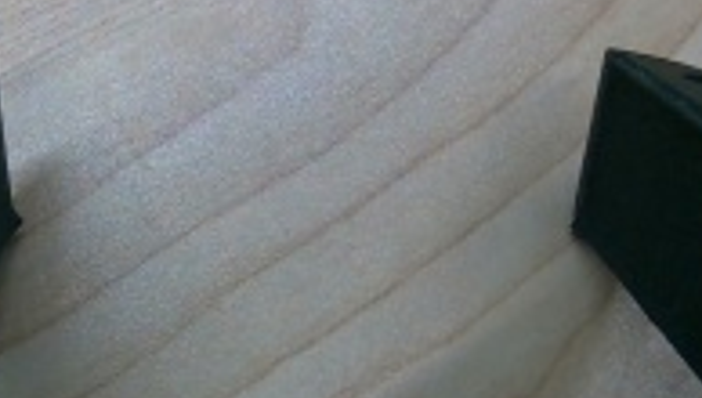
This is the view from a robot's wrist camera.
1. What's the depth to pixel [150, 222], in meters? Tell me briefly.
Roughly 0.101 meters.
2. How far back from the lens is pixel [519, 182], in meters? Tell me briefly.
0.110 meters, roughly.
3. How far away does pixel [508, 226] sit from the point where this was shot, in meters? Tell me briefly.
Looks like 0.108 meters.
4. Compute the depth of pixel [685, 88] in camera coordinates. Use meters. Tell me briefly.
Somewhere near 0.086 meters.
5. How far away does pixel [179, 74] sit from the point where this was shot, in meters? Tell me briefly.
Looks like 0.109 meters.
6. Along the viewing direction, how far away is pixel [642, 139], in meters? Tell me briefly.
About 0.089 meters.
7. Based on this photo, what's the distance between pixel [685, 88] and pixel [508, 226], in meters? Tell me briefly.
Roughly 0.030 meters.
